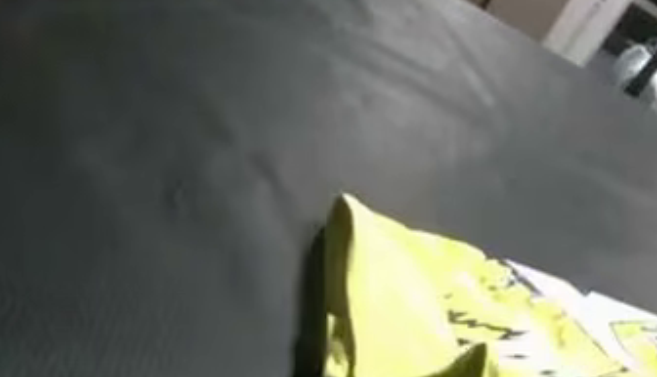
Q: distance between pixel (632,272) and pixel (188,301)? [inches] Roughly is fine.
Somewhere around 11 inches.
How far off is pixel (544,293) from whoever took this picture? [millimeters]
About 295 millimeters.
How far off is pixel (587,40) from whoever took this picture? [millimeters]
I'd say 1215 millimeters.
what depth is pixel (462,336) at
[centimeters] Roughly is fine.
Close to 26 centimeters.
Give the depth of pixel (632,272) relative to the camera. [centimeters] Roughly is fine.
I'd estimate 38 centimeters.
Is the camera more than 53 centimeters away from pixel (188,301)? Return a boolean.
false
